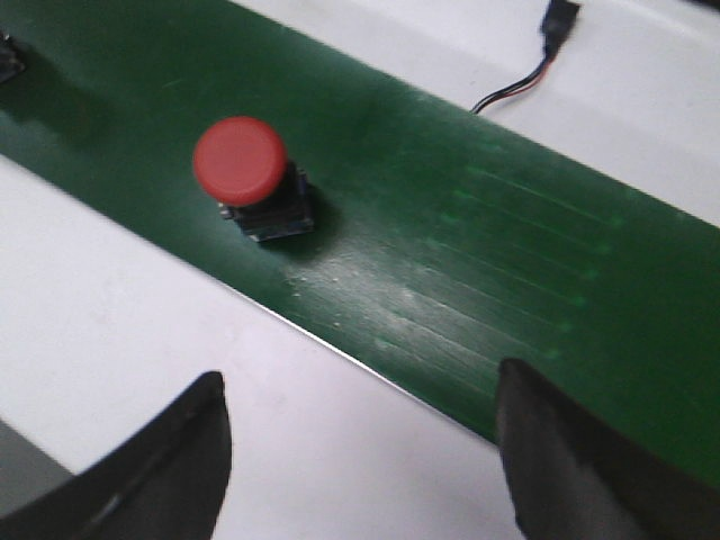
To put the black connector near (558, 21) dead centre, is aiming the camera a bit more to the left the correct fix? no
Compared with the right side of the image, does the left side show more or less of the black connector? less
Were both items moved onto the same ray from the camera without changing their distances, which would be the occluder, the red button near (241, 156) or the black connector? the red button
